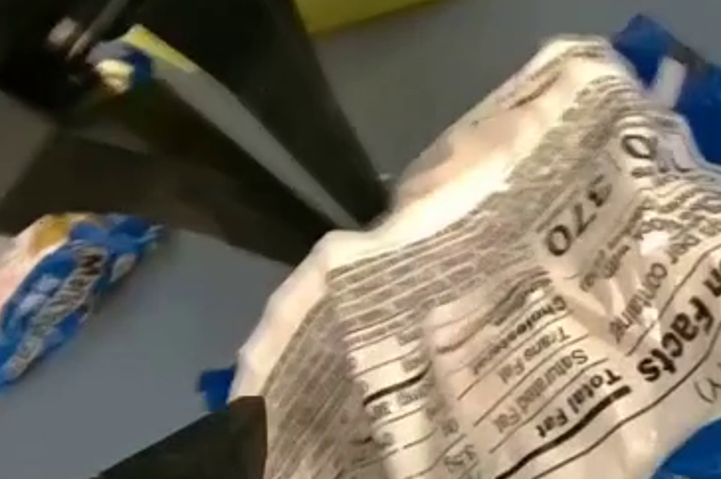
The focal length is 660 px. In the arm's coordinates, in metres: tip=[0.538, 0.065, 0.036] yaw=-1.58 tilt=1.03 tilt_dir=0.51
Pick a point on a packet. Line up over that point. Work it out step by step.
Packet: pixel (618, 365)
Going straight down, the gripper lands at: (478, 438)
Error right in the image: about 0.033 m
Error up in the image: about -0.003 m
Image right, in the arm's axes = (cos(yaw), sin(yaw)) = (cos(-1.58), sin(-1.58)) = (-0.009, -1.000)
Image up, in the arm's axes = (-sin(yaw), cos(yaw)) = (1.000, -0.009)
Move = error right * image right + error up * image up = 0.033 * (-0.009, -1.000) + (-0.003) * (1.000, -0.009) = (-0.003, -0.033) m
New position = tip + move = (0.538, 0.065) + (-0.003, -0.033) = (0.535, 0.032) m
Length of the move = sqrt((-0.003)^2 + (-0.033)^2) = 0.033 m
Lined up before moving (within 0.02 m)? 0.033 >= 0.02, so no
